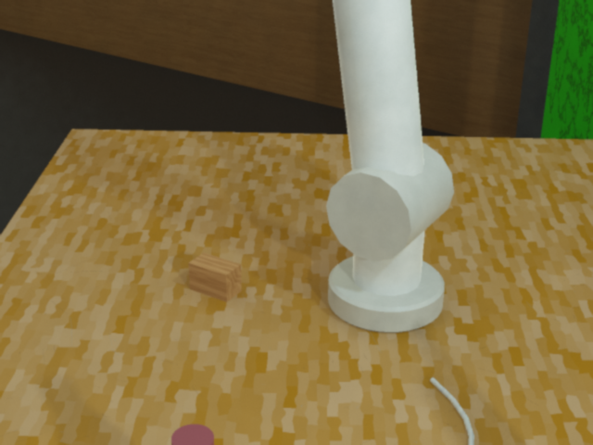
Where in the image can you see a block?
(215, 277)

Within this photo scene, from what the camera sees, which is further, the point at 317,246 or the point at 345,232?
the point at 317,246

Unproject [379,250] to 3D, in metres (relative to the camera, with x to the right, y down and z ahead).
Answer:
(0.093, 0.032, 1.055)

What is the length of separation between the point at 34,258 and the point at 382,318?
47.8 centimetres

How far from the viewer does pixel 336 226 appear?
1075 millimetres

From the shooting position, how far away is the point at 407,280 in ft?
3.604

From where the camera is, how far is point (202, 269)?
1.152 meters

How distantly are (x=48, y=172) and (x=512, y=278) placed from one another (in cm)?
74.3

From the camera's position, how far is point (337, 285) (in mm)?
1123

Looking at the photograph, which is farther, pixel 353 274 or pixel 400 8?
pixel 353 274

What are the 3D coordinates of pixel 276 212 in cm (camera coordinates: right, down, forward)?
(-2.9, -1.4, 137.3)

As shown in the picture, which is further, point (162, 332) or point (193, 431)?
point (162, 332)

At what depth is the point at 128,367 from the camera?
1.030 meters

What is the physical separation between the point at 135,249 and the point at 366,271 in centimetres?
34.4

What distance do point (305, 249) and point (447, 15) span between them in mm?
2348

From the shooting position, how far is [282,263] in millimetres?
1239

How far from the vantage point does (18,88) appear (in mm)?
4019

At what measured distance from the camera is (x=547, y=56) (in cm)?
289.6
